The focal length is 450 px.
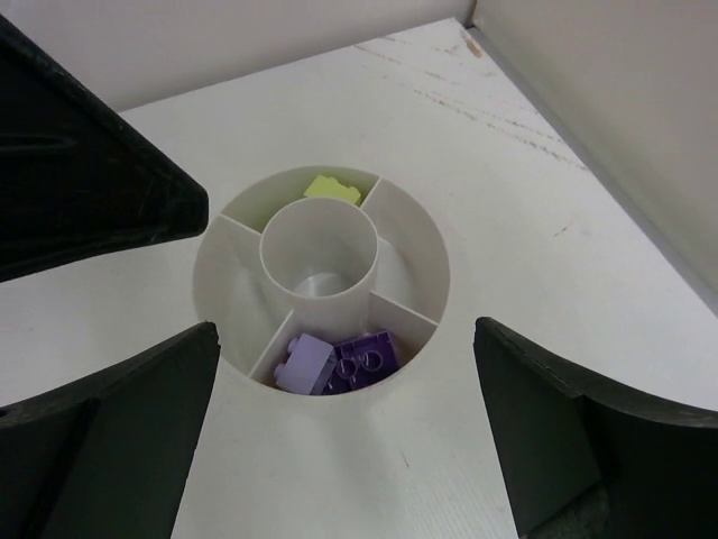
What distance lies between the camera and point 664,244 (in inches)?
15.46

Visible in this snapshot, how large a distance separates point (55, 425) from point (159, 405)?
0.036 metres

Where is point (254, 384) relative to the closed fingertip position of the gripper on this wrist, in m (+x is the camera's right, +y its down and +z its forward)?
(-0.048, 0.036, 0.071)

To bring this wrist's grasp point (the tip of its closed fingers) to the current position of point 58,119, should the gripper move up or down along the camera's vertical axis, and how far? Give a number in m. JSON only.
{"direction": "up", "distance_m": 0.049}

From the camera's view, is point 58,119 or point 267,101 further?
point 267,101

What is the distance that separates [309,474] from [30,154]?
258mm

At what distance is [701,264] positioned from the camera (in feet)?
1.226

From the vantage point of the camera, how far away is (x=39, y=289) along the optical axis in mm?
344

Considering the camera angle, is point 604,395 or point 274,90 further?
point 274,90

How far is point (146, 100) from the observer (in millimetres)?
452

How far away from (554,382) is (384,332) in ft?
0.615

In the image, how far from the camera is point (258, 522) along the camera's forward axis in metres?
0.276

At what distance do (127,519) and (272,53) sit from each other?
0.476m

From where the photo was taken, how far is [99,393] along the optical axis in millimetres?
86

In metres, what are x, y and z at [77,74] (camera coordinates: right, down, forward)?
(-0.261, -0.183, 0.404)

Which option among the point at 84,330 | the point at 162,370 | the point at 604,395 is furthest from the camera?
the point at 84,330

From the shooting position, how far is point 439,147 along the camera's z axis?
416 millimetres

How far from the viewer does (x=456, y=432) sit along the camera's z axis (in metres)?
0.302

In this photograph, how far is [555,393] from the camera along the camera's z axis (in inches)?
3.41

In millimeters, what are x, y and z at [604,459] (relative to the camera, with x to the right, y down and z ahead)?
(39, 30, 70)

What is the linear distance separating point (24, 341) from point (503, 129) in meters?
0.444

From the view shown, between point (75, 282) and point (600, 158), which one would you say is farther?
point (600, 158)

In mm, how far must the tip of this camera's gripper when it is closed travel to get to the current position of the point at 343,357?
126

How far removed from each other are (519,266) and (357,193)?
6.32 inches

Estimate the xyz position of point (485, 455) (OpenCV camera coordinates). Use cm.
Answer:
(8.3, 12.3, 29.6)

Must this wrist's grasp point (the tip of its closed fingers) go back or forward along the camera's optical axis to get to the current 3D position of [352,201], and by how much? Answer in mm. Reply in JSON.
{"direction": "forward", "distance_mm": 129}

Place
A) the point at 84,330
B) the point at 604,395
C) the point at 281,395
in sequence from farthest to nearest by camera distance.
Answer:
the point at 84,330
the point at 281,395
the point at 604,395
